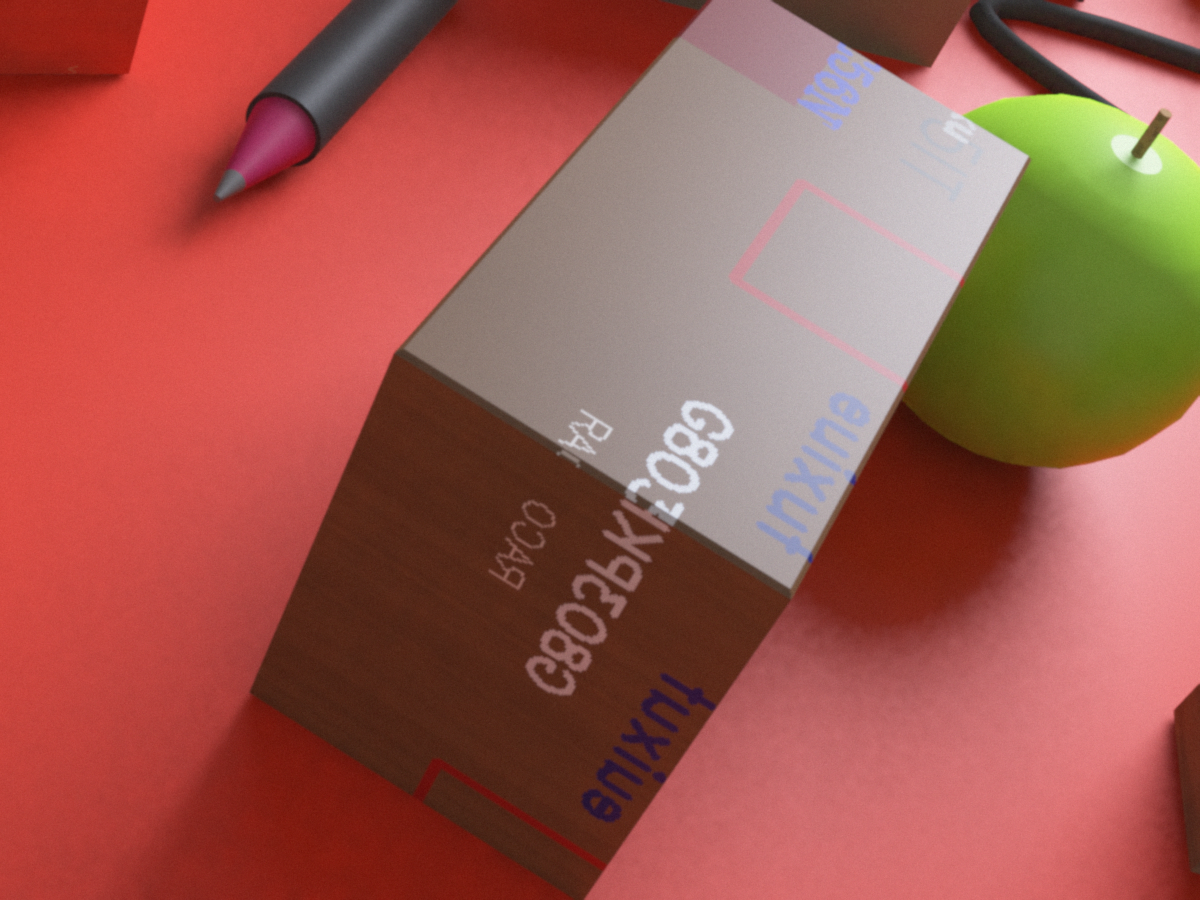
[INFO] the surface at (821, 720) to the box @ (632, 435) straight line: 10 centimeters
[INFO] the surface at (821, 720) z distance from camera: 37 centimeters
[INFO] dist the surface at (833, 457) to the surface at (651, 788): 5 centimeters
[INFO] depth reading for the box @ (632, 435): 28 centimeters
